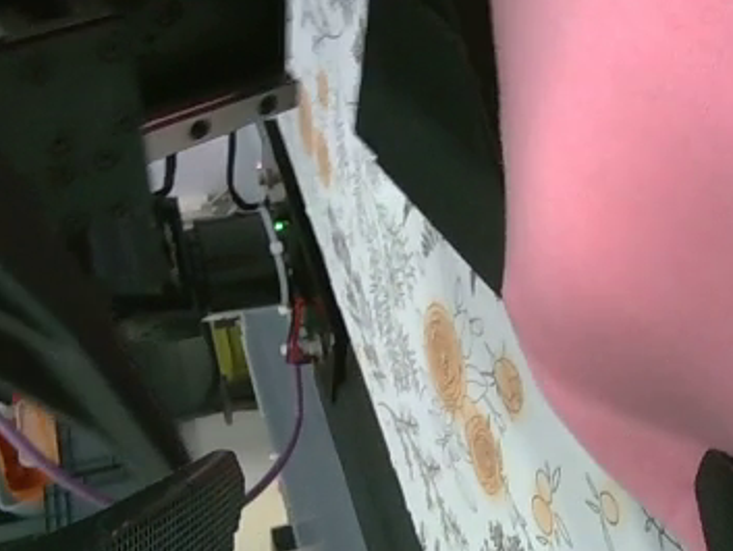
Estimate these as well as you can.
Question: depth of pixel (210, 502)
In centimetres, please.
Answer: 13.2 cm

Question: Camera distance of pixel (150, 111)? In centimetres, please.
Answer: 20.3 cm

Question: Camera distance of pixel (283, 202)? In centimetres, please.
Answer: 53.8 cm

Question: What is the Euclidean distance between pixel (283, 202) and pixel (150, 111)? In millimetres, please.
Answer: 334 mm

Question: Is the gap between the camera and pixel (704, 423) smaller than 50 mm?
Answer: no

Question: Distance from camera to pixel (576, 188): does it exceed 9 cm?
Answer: yes

